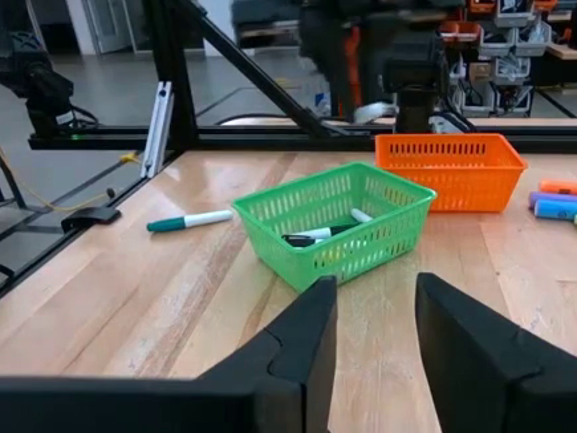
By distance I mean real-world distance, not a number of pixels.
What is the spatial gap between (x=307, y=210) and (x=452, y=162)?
0.683 ft

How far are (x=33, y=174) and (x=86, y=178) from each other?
1.276ft

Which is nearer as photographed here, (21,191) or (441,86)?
(441,86)

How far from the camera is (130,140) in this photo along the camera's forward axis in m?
0.71

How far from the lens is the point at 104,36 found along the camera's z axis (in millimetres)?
5364

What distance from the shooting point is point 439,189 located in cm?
43.2

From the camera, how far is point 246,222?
0.36 metres

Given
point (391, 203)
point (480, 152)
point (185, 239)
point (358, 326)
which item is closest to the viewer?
point (358, 326)

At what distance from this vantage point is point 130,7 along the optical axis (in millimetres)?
5420

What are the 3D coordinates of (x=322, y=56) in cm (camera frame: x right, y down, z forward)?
(2.7, -12.3, 33.0)

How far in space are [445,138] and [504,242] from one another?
6.42 inches

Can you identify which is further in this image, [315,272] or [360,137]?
[360,137]

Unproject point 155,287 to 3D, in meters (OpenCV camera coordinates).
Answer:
(-0.112, 0.061, 0.379)

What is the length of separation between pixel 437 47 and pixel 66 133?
603 mm

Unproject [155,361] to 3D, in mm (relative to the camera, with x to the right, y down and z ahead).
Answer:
(-89, 99, 301)

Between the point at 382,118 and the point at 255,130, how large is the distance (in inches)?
8.11

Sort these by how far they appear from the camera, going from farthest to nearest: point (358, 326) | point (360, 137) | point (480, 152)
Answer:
1. point (360, 137)
2. point (480, 152)
3. point (358, 326)

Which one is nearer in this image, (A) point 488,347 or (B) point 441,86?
(A) point 488,347

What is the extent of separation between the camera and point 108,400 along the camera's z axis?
0.04 metres

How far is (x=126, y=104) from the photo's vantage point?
359.5 centimetres

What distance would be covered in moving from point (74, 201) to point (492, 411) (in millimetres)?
2782

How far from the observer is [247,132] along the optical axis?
700 millimetres

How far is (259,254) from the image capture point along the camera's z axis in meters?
0.38
